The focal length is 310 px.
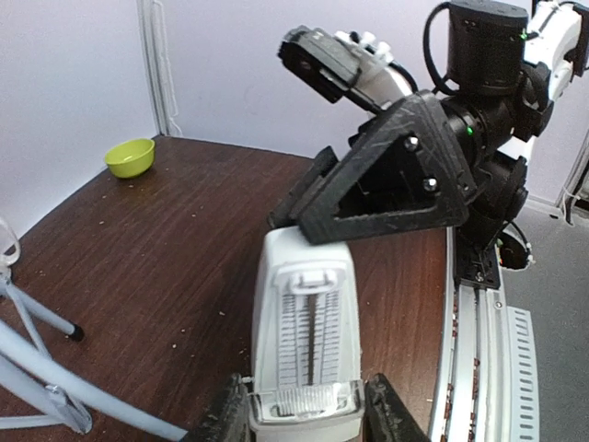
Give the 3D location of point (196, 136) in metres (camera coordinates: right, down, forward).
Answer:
(-0.286, -0.253, 0.778)

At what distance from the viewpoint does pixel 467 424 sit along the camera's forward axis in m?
0.233

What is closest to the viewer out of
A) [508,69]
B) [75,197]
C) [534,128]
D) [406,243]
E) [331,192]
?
[331,192]

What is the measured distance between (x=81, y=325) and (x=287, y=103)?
56.9 cm

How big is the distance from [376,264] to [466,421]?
22.6cm

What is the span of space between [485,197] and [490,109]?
0.194 metres

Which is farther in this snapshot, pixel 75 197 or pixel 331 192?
pixel 75 197

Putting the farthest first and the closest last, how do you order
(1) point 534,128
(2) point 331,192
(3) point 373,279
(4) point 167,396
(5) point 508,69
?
(3) point 373,279 > (4) point 167,396 > (1) point 534,128 > (5) point 508,69 > (2) point 331,192

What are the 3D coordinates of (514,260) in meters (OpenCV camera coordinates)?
(0.327, 0.045, 0.401)

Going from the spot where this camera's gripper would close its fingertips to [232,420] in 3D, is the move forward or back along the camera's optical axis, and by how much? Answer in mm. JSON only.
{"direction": "back", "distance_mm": 20}

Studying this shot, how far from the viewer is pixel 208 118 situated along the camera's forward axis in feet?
2.394

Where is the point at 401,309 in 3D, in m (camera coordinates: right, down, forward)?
(0.117, 0.093, 0.346)

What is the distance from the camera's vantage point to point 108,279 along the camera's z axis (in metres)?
0.366

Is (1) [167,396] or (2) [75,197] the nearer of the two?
(1) [167,396]

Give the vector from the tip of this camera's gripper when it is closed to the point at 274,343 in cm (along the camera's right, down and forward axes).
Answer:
(-1.4, 0.1, 4.7)

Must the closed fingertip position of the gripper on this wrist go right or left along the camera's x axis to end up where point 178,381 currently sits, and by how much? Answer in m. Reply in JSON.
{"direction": "left", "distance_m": 0.127}

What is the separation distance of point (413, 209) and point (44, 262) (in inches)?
20.83

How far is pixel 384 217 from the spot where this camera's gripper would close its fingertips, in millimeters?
81

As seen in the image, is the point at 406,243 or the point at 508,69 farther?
the point at 406,243

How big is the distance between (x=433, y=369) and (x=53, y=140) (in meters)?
0.745

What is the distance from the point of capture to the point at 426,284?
1.229 feet

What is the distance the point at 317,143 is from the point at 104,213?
1.520 ft

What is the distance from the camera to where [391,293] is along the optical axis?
36.5 cm

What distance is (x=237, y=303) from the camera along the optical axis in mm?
351

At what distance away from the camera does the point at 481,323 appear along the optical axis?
322 millimetres

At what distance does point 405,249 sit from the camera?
0.424 meters

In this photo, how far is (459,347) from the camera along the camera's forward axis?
301 millimetres
